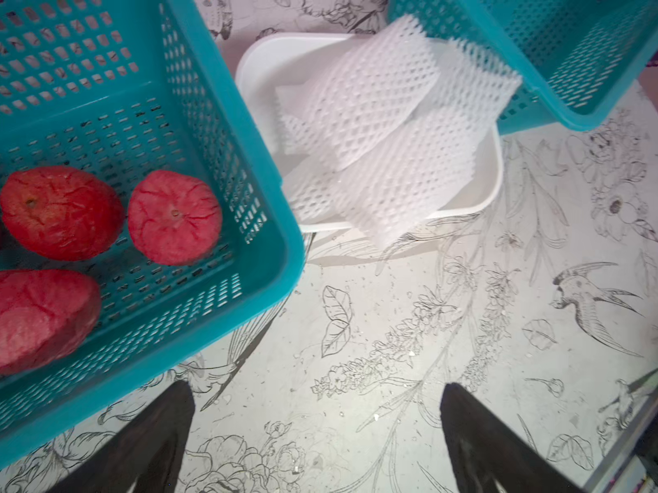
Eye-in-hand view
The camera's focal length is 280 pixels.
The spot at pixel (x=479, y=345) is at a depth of 32.0 centimeters.
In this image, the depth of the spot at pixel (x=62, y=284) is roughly 18.4 centimeters.
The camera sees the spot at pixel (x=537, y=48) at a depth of 38.6 centimeters.
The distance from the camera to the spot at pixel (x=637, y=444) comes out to 35.5 centimeters.
